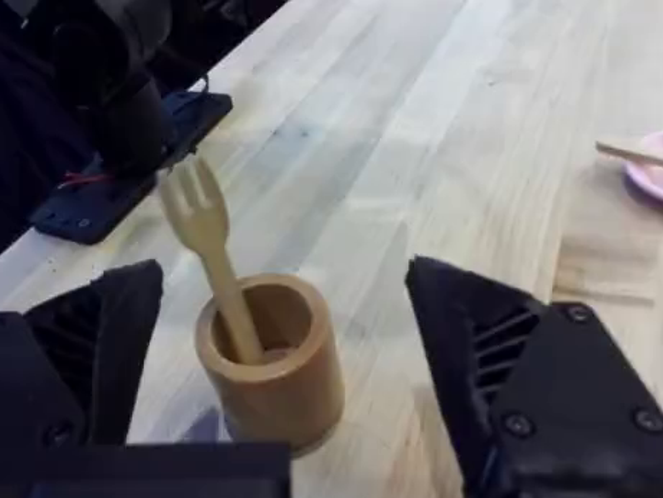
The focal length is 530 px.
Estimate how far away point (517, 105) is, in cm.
40.7
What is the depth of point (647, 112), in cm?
37.1
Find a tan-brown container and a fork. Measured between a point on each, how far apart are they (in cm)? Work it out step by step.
Tan-brown container: pixel (281, 395), depth ~ 20.7 cm
Fork: pixel (200, 222), depth ~ 20.4 cm
Difference in the image plane ~ 7.5 cm
Depth difference = 20.7 - 20.4 = 0.3 cm
Distance = sqrt(difference in the image plane**2 + depth difference**2) = sqrt(7.5**2 + 0.3**2) = 7.5 cm
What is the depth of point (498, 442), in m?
0.128
